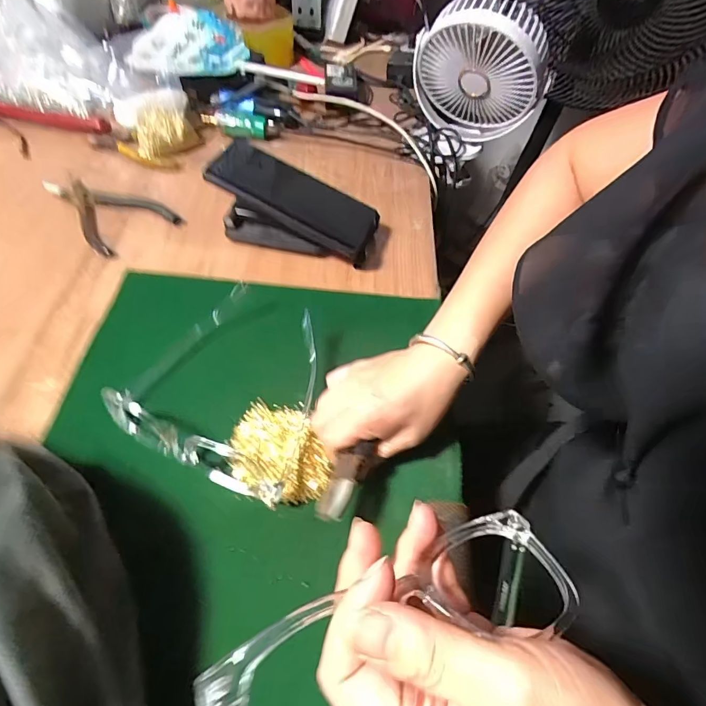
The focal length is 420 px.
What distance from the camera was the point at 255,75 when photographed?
1.821ft

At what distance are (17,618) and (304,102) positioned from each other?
626 millimetres

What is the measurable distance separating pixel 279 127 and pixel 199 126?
10.3 cm

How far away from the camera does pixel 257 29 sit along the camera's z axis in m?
0.647

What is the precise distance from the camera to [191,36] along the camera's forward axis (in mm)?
586

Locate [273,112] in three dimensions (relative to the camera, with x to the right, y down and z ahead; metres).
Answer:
(-0.102, -0.310, 0.547)

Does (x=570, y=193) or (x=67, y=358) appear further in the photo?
(x=67, y=358)

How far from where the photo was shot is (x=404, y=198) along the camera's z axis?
0.503m

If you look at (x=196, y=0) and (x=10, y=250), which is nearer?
(x=10, y=250)

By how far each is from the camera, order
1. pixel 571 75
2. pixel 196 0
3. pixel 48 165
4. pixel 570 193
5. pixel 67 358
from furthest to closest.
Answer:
1. pixel 571 75
2. pixel 196 0
3. pixel 48 165
4. pixel 67 358
5. pixel 570 193

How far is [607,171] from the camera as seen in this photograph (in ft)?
0.916

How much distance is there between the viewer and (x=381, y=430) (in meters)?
0.284

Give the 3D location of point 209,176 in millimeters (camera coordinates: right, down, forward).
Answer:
(-133, -164, 394)

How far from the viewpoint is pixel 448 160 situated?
55.4cm

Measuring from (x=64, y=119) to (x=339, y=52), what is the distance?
0.441m

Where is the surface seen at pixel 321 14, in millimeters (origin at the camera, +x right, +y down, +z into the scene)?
(-53, -575, 724)

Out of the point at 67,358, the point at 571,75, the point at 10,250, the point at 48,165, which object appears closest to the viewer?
the point at 67,358

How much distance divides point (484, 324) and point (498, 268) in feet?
0.152

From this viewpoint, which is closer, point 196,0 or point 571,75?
point 196,0

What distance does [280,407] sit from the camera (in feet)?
1.111

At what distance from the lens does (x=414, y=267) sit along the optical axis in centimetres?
44.1

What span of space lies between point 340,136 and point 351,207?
170mm

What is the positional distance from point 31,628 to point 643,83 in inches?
41.58
